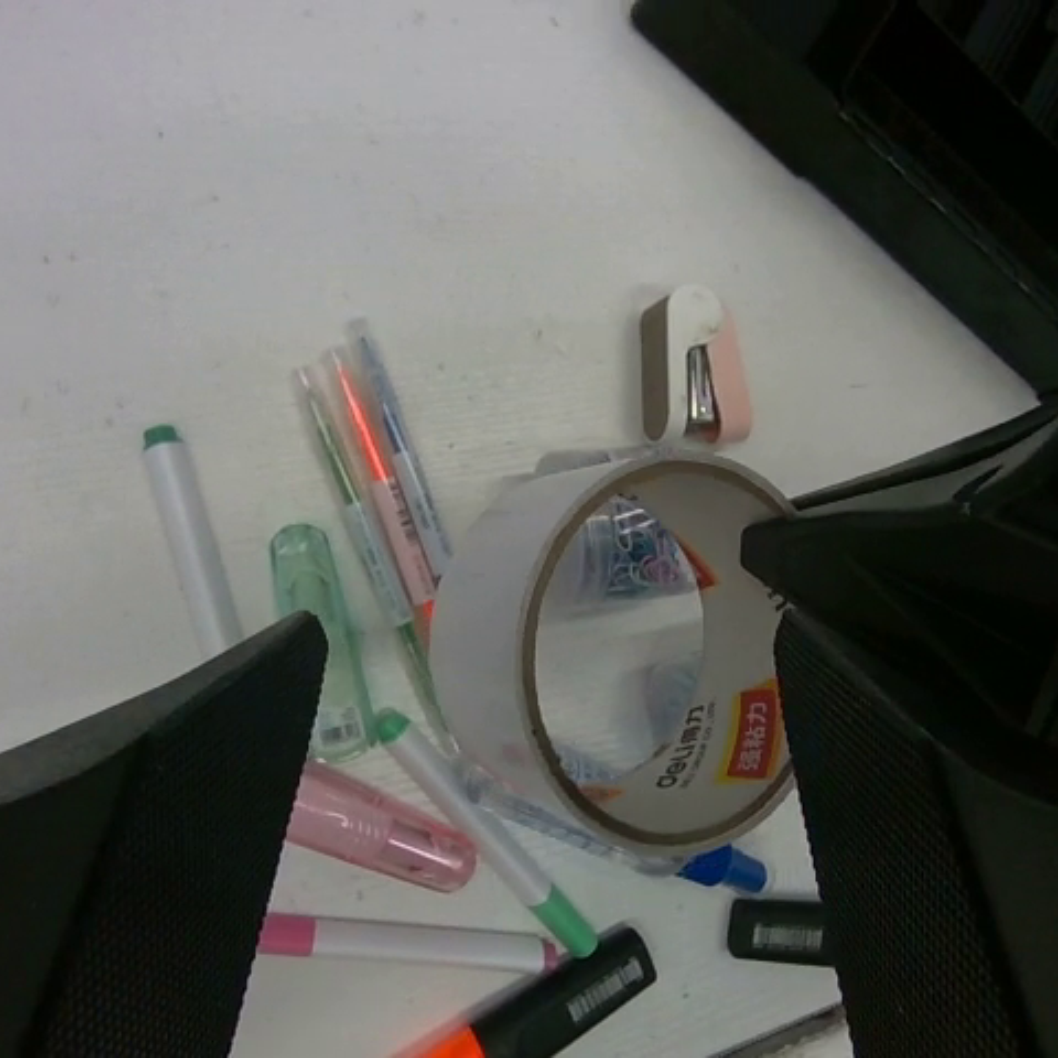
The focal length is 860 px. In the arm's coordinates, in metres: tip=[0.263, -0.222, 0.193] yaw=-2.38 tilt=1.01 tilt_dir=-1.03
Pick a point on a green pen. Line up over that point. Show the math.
Green pen: at (364, 534)
Spot straight below the gripper: (521, 675)
Error right in the image ≈ -0.012 m
Error up in the image ≈ 0.047 m
Image right, in the arm's axes = (cos(yaw), sin(yaw)) = (cos(-2.38), sin(-2.38)) = (-0.724, -0.690)
Image up, in the arm's axes = (-sin(yaw), cos(yaw)) = (0.690, -0.724)
Move = error right × image right + error up × image up = -0.012 × (-0.724, -0.690) + 0.047 × (0.690, -0.724) = (0.041, -0.026) m
Goal = tip + move = (0.263, -0.222) + (0.041, -0.026) = (0.304, -0.248) m
Length of the move = √(0.041² + (-0.026)²) = 0.049 m
Lined up before the move (within 0.02 m)? 0.049 ≥ 0.02, so no
